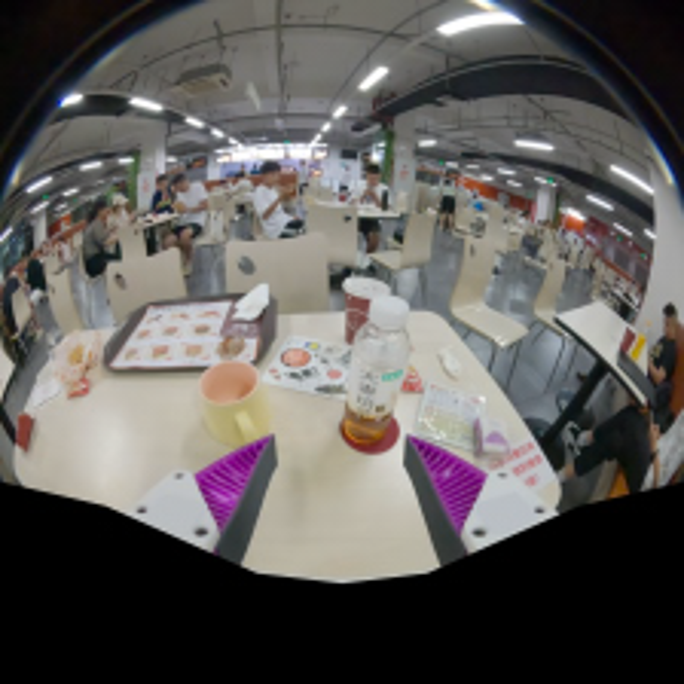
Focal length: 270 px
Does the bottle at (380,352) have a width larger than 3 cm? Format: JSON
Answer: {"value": true}
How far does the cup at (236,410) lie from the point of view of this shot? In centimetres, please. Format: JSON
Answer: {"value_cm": 29.7}
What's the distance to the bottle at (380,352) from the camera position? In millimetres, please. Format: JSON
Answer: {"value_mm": 269}
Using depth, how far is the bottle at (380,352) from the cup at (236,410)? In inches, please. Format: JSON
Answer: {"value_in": 7.2}
